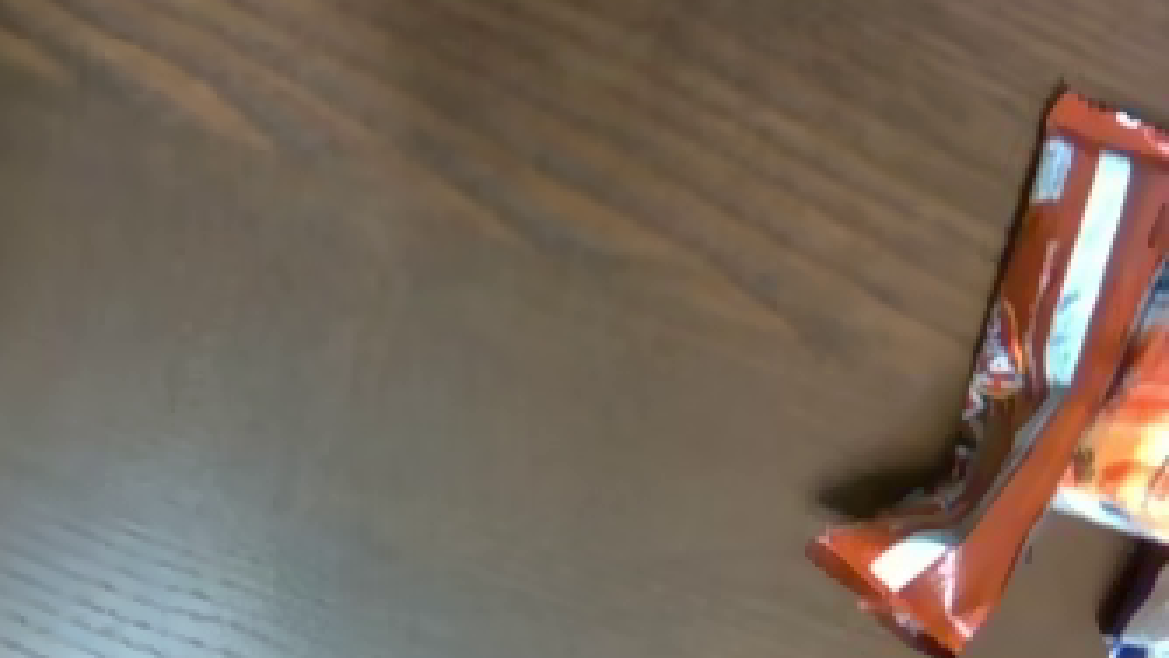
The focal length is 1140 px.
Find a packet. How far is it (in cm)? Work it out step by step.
Position in the image: (918, 561)
Edge pixels: (878, 617), (1149, 127)
Apparent span = sqrt((1149 - 878)^2 + (617 - 127)^2) = 560 px
Actual span: about 16.9 cm
Depth = focal length * actual span / apparent span = 1140 * 16.9 / 560 = 34.4 cm
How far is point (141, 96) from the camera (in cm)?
32.3
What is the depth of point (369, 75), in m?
0.327
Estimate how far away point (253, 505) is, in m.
0.336
